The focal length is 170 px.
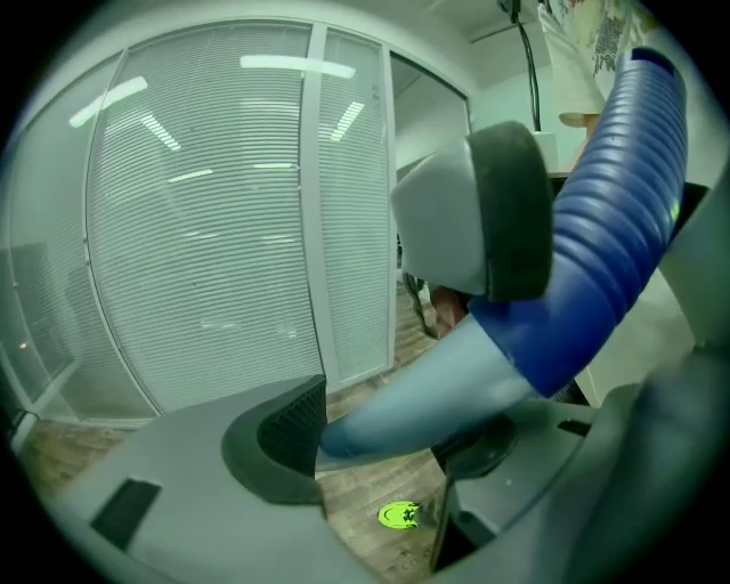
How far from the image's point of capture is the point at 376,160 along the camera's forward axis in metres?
0.840

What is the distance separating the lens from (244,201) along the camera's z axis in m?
0.623

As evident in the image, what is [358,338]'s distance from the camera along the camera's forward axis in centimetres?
112.3

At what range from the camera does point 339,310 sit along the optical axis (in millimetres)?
997

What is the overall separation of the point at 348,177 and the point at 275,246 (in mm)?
518

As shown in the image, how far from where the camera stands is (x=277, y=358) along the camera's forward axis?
0.894 metres

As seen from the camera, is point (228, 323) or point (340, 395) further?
point (340, 395)

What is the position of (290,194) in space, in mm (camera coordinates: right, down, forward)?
(-374, -465, 707)

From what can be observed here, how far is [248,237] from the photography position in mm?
678

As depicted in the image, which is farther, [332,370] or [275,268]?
[332,370]

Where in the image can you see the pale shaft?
[439,382]

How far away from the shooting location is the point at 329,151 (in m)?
0.713

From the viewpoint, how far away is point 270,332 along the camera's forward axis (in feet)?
2.756

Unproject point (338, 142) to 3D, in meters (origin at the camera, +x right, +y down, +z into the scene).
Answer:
(-0.163, -0.781, 0.716)

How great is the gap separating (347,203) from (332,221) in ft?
0.424

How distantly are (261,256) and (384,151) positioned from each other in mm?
896

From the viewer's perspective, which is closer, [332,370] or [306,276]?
[306,276]

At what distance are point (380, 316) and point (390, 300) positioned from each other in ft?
0.424
